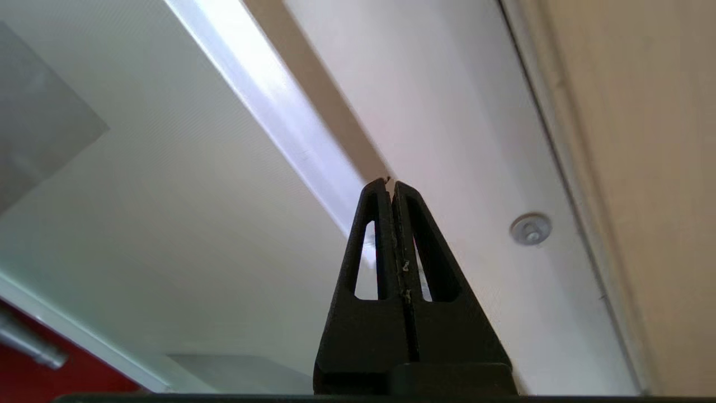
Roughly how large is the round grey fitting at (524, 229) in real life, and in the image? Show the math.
Actual size ≈ 5.7 cm
Edges: (509, 229), (552, 229)
Size in pixels = 552 - 509 = 43 px
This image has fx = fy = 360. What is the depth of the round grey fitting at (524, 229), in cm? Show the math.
Depth = focal length * actual size / size in pixels = 360 * 5.7 / 43 = 47.7 cm
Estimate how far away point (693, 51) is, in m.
0.211
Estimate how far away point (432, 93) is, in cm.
41.5
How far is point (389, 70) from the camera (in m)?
0.407
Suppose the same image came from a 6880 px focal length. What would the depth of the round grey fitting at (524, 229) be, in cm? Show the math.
Depth = focal length * actual size / size in pixels = 6880 * 5.7 / 43 = 912.0 cm
